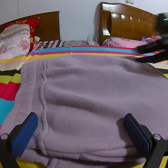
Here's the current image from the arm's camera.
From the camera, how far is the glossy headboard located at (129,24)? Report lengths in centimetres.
134.7 centimetres.
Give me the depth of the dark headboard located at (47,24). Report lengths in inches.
50.8 inches.
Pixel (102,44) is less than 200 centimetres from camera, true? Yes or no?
Yes.
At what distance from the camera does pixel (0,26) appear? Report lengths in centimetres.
106.7 centimetres.
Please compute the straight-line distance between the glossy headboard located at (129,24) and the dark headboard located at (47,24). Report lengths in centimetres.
124.3 centimetres.
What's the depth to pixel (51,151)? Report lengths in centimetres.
7.6 centimetres.
